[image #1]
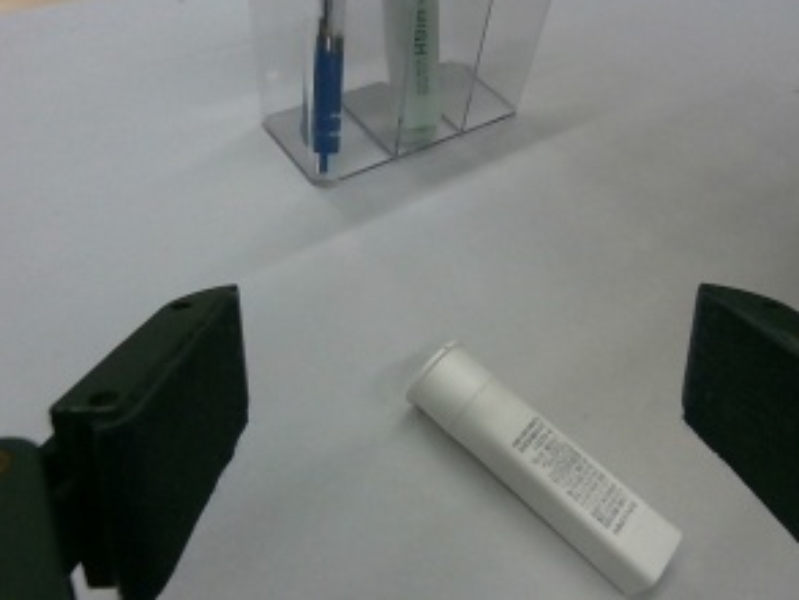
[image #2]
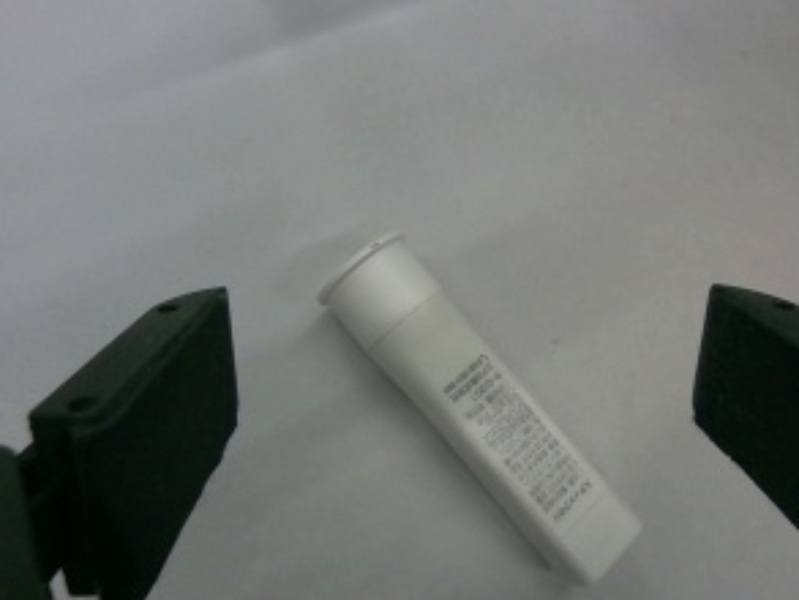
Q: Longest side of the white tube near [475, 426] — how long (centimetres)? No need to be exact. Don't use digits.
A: Nine centimetres
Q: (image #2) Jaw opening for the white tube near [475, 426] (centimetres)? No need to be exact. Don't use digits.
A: Two centimetres
